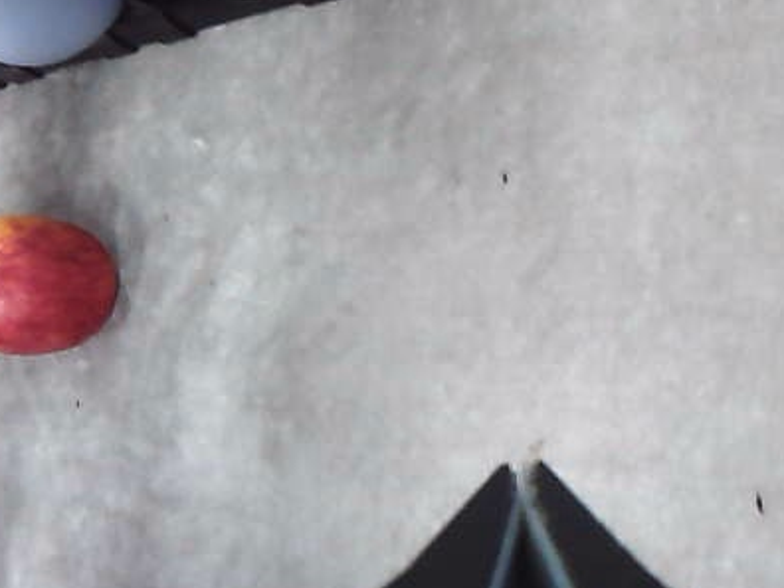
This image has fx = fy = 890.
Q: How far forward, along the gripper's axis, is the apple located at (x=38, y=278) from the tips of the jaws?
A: around 31.1 cm
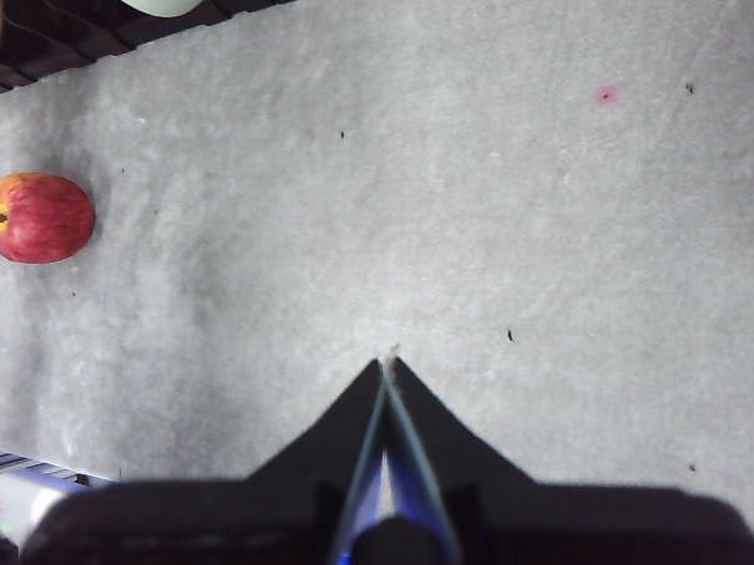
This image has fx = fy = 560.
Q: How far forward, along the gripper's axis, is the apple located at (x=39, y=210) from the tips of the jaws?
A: around 30.3 cm
